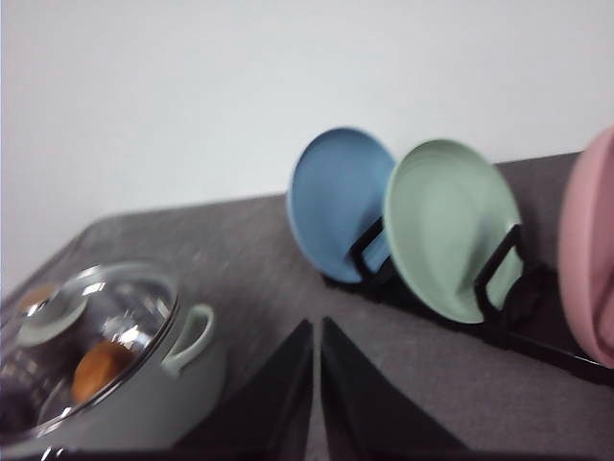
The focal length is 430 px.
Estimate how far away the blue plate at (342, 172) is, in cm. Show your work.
Actual size: about 18.5 cm
Edge pixels: (314, 265), (357, 130)
Apparent size = sqrt((357 - 314)^2 + (265 - 130)^2) = 142 px
Distance = focal length * actual size / apparent size = 430 * 18.5 / 142 = 56.0 cm
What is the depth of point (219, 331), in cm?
59.9
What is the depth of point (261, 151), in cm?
87.0
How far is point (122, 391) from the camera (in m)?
0.37
